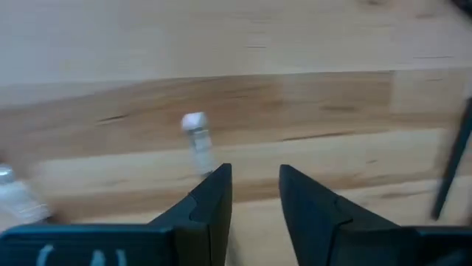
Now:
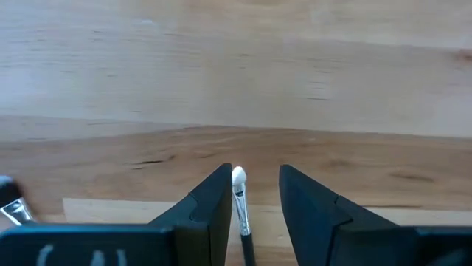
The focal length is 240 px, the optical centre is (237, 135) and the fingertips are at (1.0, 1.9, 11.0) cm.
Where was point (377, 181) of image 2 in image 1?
[312, 115]
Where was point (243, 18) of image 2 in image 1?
out of view
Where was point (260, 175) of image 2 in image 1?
[213, 119]
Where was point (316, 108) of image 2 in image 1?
[255, 54]
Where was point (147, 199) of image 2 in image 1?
[116, 153]
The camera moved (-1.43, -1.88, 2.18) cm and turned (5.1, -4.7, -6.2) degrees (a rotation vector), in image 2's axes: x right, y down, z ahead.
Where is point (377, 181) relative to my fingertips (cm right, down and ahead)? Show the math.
Match in image 1: (312, 115)
Lens distortion: small
Corrected for the turn = (312, 115) rotated by (-5.1, 4.7, 6.2) degrees = (335, 146)
Shift in x = 335 - 377 = -42 px
Pixels from centre = 335 - 237 = 98 px
Depth = (focal length × move right - pixels from centre × move ahead) / shift = (240 × (-1.43) - 98 × 2.18) / (-42) = (-343.2 - 213.64) / (-42) = -556.84 / (-42) = 13.3 cm
Right of the camera ≈ 7.9 cm
Down from the camera ≈ 2.6 cm
Offset = (right, down, depth) - fingertips = (7.9, 2.6, 13.3) - (1.0, 1.9, 11.0) = (6.9, 0.7, 2.3) cm
Would closing now pinch that exact spot? no
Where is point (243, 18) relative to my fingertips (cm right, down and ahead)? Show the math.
Match in image 1: out of view, so can't triangulate
Estimated depth ≈ 11.0 cm
Right of the camera = (x - centre x) × depth / focal length = (243 - 237) × 11.0 / 240 = 0.3 cm
Down from the camera = (y - centre y) × depth / focal length = (18 - 135) × 11.0 / 240 = -5.4 cm
Offset = (right, down, depth) - fingertips = (0.3, -5.4, 11.0) - (1.0, 1.9, 11.0) = (-0.7, -7.3, 0.0) cm
Would closing now pinch that exact spot? no
